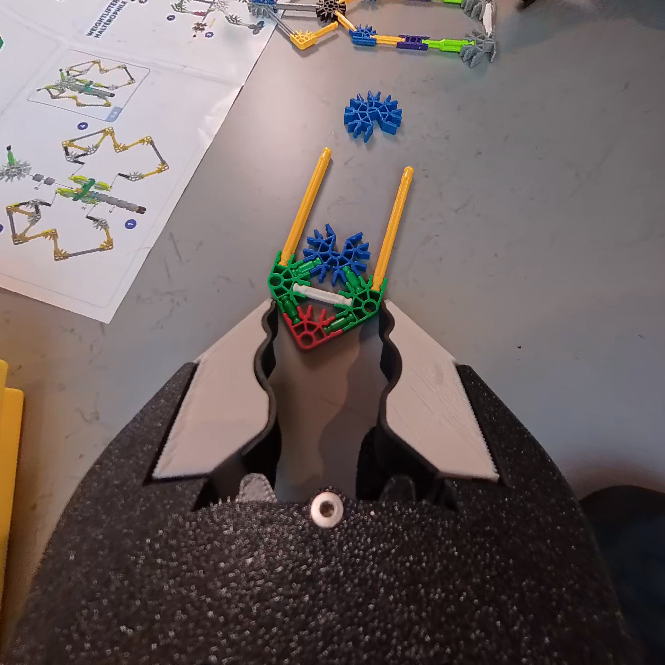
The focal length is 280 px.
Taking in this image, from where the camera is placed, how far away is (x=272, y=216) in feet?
0.56

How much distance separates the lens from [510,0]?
0.22 meters

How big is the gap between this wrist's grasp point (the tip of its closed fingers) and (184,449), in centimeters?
10.2

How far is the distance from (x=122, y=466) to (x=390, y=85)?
0.26m

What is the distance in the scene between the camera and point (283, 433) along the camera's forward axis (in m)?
0.14

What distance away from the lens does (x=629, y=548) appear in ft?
0.35

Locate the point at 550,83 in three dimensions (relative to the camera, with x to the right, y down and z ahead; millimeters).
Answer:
(152, -174, 195)

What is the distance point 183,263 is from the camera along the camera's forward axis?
16.4 cm

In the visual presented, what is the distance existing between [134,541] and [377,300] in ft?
0.42

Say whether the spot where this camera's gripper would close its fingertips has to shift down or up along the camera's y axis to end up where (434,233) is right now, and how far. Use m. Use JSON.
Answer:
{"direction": "up", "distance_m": 0.045}

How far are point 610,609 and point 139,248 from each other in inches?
8.73

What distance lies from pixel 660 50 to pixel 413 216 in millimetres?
231

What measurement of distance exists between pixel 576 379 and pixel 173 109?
30.0 cm

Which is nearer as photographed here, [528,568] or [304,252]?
[528,568]

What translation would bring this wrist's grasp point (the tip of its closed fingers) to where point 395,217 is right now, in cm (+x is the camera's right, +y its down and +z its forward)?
(3.6, -5.3, 1.0)

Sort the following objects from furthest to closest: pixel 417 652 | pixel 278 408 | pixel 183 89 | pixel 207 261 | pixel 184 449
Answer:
pixel 183 89, pixel 207 261, pixel 278 408, pixel 184 449, pixel 417 652

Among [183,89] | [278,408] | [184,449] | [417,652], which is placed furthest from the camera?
[183,89]

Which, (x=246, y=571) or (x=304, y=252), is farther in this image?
(x=304, y=252)

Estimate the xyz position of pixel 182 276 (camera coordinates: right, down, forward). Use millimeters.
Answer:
(-87, -32, 161)

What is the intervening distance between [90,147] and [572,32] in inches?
13.97

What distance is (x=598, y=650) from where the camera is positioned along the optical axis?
4.0 centimetres

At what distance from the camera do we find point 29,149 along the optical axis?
184 mm

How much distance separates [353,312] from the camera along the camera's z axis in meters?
0.15

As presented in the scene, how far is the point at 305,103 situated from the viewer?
19.5 cm

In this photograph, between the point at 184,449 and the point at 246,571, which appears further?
the point at 184,449

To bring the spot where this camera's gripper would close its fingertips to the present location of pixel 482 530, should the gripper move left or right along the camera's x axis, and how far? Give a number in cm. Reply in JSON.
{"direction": "right", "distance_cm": 2.7}

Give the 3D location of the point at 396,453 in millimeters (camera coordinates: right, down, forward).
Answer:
(16, 31, 70)
